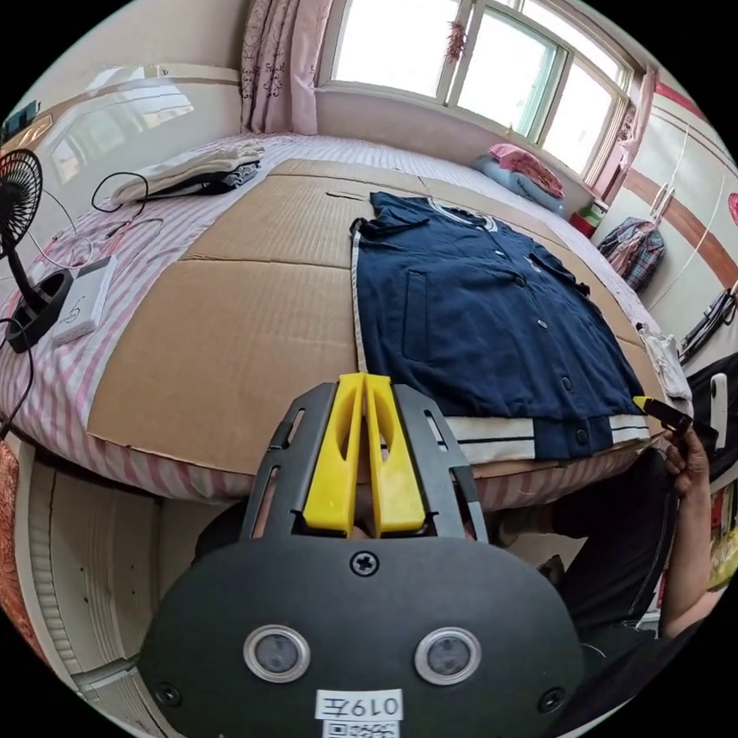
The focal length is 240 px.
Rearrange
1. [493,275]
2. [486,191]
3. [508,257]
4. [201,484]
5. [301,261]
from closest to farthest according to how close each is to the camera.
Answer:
[201,484]
[301,261]
[493,275]
[508,257]
[486,191]

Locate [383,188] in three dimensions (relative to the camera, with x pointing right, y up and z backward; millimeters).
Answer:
(55, 604, -683)

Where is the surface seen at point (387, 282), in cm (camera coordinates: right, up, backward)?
(2.6, 12.4, -33.4)

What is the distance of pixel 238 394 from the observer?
0.718 feet

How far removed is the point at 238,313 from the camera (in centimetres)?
27.3

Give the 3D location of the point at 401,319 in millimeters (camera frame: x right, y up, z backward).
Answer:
(41, 62, -299)

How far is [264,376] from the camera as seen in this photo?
0.235 m

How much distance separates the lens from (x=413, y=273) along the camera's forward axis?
14.26 inches

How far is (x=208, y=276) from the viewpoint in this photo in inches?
11.82

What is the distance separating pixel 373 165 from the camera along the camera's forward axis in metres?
0.939

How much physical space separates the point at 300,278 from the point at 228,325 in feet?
0.407

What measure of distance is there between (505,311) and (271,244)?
0.414m

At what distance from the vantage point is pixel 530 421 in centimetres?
25.6

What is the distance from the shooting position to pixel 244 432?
20.1 cm

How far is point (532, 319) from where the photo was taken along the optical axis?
0.374 metres

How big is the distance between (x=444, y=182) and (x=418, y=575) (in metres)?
1.273

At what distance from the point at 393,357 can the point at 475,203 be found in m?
0.949

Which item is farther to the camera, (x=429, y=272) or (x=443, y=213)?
(x=443, y=213)

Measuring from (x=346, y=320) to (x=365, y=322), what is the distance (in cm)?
2.6

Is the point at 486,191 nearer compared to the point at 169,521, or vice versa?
the point at 169,521

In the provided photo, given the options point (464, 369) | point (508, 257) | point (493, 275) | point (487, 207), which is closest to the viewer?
point (464, 369)

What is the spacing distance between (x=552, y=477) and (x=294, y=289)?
17.27 inches

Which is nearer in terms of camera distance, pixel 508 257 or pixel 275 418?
pixel 275 418
